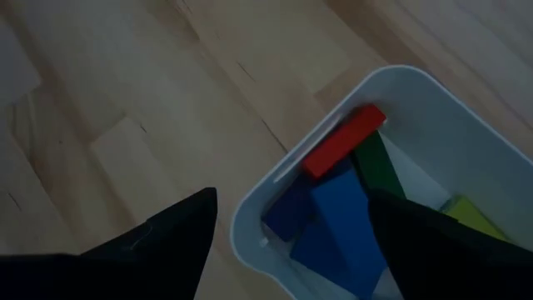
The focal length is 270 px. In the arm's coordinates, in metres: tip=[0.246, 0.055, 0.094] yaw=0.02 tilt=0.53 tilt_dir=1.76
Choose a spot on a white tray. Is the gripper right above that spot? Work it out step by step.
White tray: at (249, 200)
Spot straight below the gripper: (295, 196)
Gap right in the picture ≈ -0.024 m
Gap up in the picture ≈ -0.002 m
Picture right, in the arm's axes = (cos(yaw), sin(yaw)) = (cos(0.02), sin(0.02)) = (1.000, 0.020)
Picture up, in the arm's axes = (-sin(yaw), cos(yaw)) = (-0.020, 1.000)
Move = gap right · picture right + gap up · picture up = -0.024 · (1.000, 0.020) + (-0.002) · (-0.020, 1.000) = (-0.024, -0.002) m
Goal = tip + move = (0.246, 0.055) + (-0.024, -0.002) = (0.222, 0.053) m
Distance to move = √((-0.024)² + (-0.002)²) = 0.024 m
Lined up (within 0.02 m)? 0.024 ≥ 0.02, so no
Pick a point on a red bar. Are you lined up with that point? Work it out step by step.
Red bar: at (343, 139)
Spot straight below the gripper: (295, 196)
Gap right in the picture ≈ 0.031 m
Gap up in the picture ≈ 0.035 m
Picture right, in the arm's axes = (cos(yaw), sin(yaw)) = (cos(0.02), sin(0.02)) = (1.000, 0.020)
Picture up, in the arm's axes = (-sin(yaw), cos(yaw)) = (-0.020, 1.000)
Move = gap right · picture right + gap up · picture up = 0.031 · (1.000, 0.020) + 0.035 · (-0.020, 1.000) = (0.030, 0.036) m
Goal = tip + move = (0.246, 0.055) + (0.030, 0.036) = (0.276, 0.091) m
Distance to move = √(0.030² + 0.036²) = 0.047 m
Lined up (within 0.02 m)? 0.047 ≥ 0.02, so no
